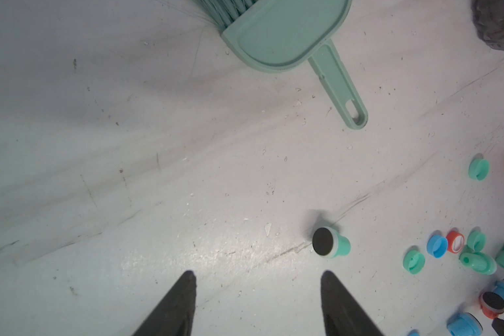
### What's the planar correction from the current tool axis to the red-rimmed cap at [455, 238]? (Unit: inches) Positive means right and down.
[9.8, 5.0]

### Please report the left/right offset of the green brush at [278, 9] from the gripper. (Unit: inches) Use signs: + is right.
0.5

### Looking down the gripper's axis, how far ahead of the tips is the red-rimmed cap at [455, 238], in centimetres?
14.7

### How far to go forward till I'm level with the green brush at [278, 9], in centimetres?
13.1

